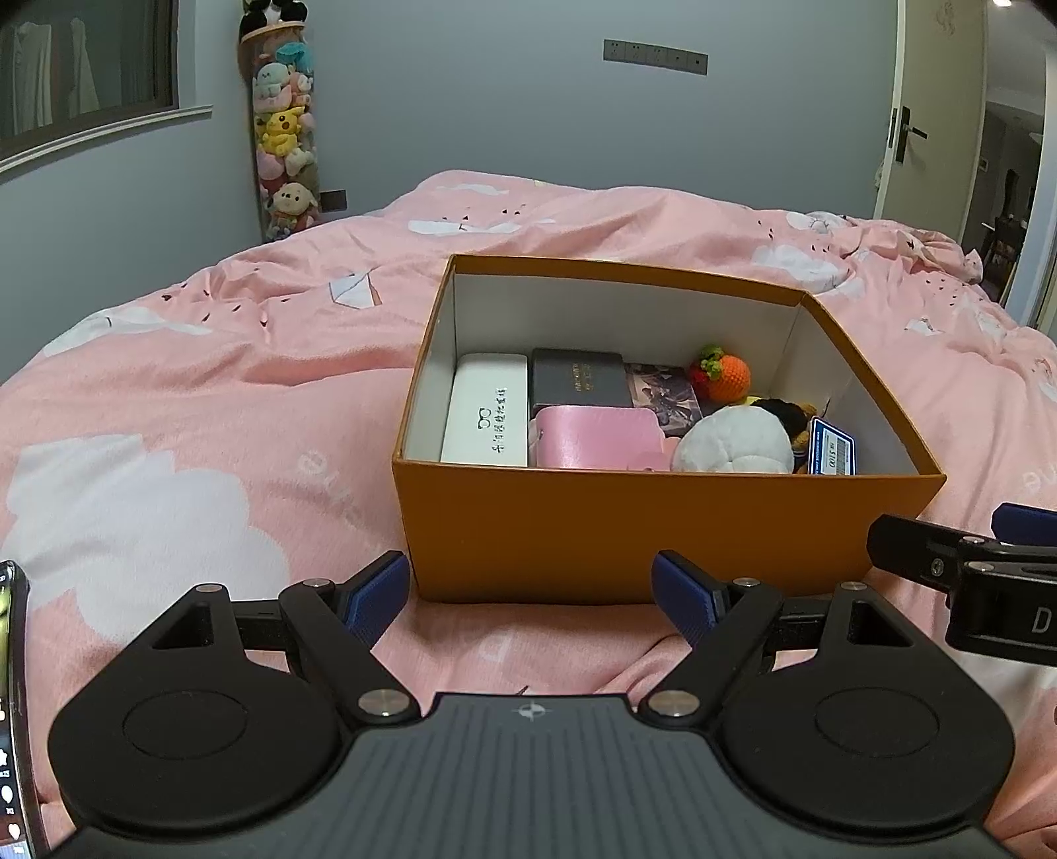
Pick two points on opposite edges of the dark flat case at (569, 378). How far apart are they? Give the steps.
Actual size ≈ 7.5 cm
Edge pixels: (530, 381), (626, 375)
Size in pixels = √((626 - 530)² + (381 - 375)²) = 96 px
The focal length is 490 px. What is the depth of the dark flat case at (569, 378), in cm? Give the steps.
Distance from the camera = focal length × actual size / size in pixels = 490 × 7.5 / 96 = 38.3 cm
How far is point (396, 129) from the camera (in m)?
1.597
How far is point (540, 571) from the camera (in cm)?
23.6
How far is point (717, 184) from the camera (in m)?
1.694
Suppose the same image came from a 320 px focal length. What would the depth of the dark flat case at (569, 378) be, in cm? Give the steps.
Distance from the camera = focal length × actual size / size in pixels = 320 × 7.5 / 96 = 25.0 cm
